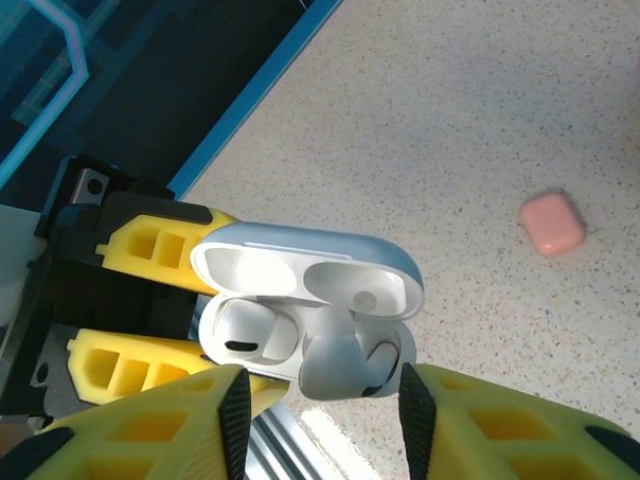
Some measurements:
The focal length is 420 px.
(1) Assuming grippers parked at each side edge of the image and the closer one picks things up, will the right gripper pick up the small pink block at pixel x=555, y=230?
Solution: Yes
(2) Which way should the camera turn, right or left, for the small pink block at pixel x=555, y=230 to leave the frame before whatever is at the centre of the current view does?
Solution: Left
